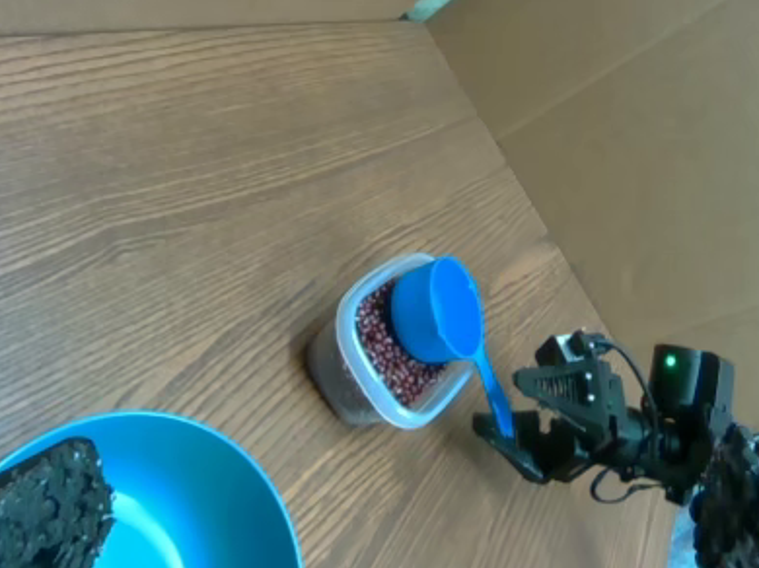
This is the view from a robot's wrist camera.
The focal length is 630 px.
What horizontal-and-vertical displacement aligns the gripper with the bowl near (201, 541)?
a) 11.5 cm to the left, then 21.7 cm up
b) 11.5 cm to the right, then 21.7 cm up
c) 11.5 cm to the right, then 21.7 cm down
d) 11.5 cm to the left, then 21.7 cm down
d) 11.5 cm to the left, then 21.7 cm down
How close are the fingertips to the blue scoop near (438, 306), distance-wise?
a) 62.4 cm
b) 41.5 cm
b) 41.5 cm
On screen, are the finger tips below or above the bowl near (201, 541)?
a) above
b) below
a) above
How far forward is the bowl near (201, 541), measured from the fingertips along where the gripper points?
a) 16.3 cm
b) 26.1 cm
a) 16.3 cm
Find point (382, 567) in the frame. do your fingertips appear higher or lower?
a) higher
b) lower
a) higher
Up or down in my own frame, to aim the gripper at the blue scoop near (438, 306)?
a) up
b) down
b) down
